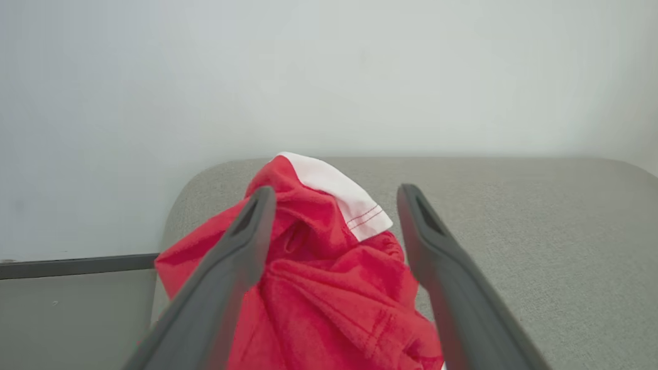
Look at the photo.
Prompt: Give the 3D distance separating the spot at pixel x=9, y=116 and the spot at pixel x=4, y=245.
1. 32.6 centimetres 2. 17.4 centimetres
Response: 1

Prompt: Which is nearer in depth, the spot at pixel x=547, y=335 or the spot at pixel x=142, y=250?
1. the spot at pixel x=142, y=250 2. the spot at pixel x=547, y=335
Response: 2

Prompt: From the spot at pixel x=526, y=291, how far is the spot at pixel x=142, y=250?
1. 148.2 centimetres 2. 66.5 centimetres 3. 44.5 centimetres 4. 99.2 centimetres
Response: 2

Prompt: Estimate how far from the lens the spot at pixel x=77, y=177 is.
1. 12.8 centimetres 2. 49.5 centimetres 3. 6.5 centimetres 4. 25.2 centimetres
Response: 2

